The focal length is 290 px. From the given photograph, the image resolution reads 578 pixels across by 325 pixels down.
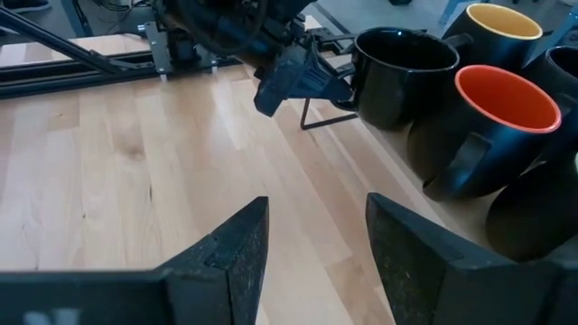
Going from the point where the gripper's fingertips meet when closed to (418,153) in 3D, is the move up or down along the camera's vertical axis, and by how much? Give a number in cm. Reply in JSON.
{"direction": "up", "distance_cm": 2.8}

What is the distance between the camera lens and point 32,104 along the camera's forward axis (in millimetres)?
518

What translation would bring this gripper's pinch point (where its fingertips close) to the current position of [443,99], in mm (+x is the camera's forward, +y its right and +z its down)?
(155, 130, -76)

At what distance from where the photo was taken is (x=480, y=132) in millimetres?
235

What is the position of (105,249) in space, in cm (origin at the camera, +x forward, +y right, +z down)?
(37.2, -23.6, 11.1)

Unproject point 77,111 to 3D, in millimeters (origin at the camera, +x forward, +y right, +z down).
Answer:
(519, -379, -93)

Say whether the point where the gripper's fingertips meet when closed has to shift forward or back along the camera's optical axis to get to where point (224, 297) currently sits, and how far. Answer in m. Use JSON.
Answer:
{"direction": "back", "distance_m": 0.053}

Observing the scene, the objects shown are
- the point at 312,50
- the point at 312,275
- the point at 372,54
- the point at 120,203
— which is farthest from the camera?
the point at 120,203

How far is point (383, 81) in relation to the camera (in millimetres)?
301

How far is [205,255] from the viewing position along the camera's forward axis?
63 millimetres

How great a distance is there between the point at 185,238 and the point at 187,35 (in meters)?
0.41

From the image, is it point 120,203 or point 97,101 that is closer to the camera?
point 120,203

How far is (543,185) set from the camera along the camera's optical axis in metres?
0.22

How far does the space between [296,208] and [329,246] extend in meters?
0.07

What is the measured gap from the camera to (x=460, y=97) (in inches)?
9.65

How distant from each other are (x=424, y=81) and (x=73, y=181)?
0.49 m

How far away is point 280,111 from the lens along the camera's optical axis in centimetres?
58.1

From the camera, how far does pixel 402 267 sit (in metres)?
0.08

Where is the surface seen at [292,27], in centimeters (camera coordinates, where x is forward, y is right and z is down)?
(29.2, 0.3, -13.6)

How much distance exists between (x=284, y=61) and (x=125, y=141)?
0.37 m

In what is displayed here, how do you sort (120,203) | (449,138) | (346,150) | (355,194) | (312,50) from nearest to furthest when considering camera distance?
(449,138) → (312,50) → (120,203) → (355,194) → (346,150)

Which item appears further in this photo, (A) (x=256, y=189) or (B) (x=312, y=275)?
(A) (x=256, y=189)

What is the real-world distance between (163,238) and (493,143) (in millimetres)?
387

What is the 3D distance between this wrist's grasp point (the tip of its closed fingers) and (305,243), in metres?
0.32

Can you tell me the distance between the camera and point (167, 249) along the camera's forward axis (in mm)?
382

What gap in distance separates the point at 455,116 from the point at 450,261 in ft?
0.74

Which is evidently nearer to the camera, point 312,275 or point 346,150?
point 312,275
